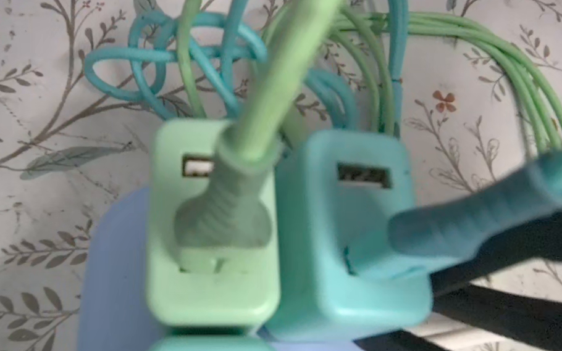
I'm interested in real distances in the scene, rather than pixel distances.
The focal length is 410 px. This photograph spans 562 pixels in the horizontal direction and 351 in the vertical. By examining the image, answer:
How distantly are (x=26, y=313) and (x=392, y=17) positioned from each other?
195 millimetres

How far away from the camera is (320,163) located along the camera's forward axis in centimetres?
9.0

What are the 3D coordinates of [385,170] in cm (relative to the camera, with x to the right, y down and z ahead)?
(2.1, 0.0, 9.5)

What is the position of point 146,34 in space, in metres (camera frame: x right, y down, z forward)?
(-0.061, -0.058, 0.184)

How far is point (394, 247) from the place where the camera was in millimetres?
75

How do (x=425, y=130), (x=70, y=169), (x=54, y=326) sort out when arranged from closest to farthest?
(x=54, y=326)
(x=70, y=169)
(x=425, y=130)

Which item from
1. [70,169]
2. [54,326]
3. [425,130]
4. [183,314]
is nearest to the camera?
[183,314]

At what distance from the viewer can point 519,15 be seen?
25.6 centimetres

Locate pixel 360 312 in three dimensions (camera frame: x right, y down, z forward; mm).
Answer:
(15, 25, 82)

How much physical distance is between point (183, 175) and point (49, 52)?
12.3 cm

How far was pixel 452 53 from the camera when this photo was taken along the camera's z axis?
0.232 m

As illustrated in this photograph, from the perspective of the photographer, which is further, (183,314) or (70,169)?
(70,169)

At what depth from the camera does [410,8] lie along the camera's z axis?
0.775ft

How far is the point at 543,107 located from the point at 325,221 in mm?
186

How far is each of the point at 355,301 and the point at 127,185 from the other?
106 mm

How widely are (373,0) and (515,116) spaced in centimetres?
8.6

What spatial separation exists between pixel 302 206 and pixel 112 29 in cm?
13.8

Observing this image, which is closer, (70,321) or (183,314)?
(183,314)

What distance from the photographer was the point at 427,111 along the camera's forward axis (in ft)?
0.698

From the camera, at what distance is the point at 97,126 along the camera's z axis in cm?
16.1

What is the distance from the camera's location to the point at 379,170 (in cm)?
9.5

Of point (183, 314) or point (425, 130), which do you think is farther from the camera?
point (425, 130)

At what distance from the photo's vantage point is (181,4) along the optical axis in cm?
19.7
